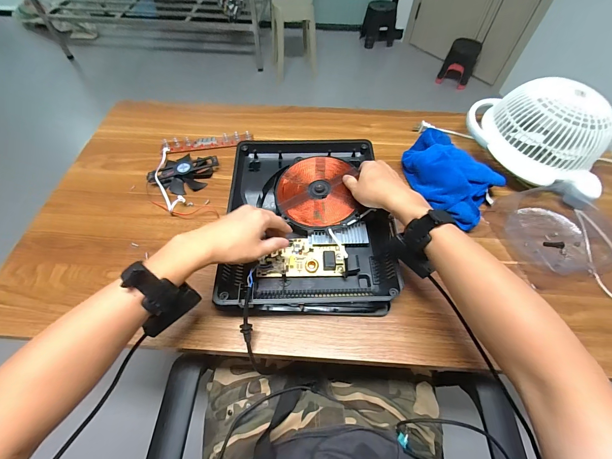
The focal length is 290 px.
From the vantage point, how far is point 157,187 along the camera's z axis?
57.9 cm

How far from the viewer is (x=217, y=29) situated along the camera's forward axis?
2.18 metres

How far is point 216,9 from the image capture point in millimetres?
2107

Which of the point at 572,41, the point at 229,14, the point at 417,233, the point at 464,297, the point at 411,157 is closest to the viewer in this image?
the point at 464,297

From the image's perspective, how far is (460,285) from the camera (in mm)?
320

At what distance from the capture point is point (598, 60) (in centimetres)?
118.6

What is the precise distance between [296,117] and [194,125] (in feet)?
0.82

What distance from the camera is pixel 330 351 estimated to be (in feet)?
1.40

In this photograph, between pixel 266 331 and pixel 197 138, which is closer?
pixel 266 331

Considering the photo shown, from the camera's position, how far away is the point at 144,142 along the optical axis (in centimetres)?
67.2

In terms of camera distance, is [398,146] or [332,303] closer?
[332,303]

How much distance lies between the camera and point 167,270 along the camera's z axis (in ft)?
1.04

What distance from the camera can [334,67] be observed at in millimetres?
2458

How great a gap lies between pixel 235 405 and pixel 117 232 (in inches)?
15.25

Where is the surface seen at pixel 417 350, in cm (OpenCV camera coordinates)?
(16.3, 17.7, 42.5)

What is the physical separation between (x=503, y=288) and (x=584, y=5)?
1871mm

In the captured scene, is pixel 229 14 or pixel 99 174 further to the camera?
pixel 229 14

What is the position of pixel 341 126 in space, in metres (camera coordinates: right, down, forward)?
(0.085, -0.248, 0.698)

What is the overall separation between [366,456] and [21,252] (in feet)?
2.20

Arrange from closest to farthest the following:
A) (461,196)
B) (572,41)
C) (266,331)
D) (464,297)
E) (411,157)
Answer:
1. (464,297)
2. (266,331)
3. (461,196)
4. (411,157)
5. (572,41)

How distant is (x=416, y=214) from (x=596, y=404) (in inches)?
8.93

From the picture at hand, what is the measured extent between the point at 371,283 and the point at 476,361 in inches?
6.90

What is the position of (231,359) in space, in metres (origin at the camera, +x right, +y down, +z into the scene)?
(-0.146, 0.257, 0.572)
